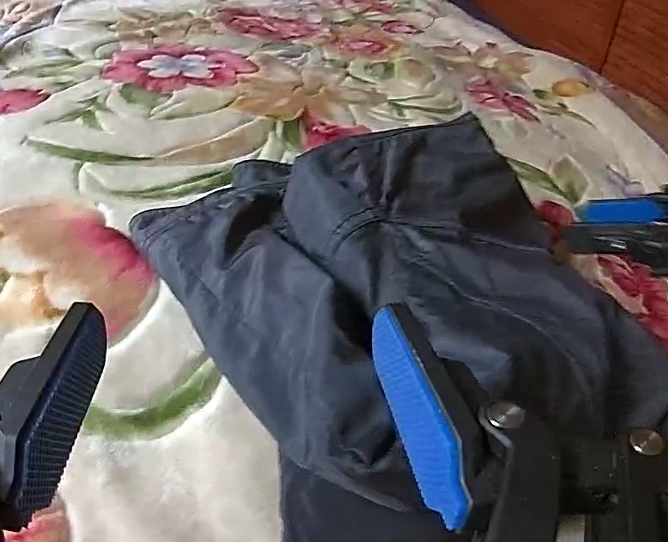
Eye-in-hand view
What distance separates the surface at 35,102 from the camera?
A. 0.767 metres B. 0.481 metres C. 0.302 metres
B
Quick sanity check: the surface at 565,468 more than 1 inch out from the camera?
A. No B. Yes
B
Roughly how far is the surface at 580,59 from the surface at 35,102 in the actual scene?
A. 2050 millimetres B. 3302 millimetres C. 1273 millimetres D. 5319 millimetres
C
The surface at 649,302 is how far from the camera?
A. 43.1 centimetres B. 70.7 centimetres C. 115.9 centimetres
A
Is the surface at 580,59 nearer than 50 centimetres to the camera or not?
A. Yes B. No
B
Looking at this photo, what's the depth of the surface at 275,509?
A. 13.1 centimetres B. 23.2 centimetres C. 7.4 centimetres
B
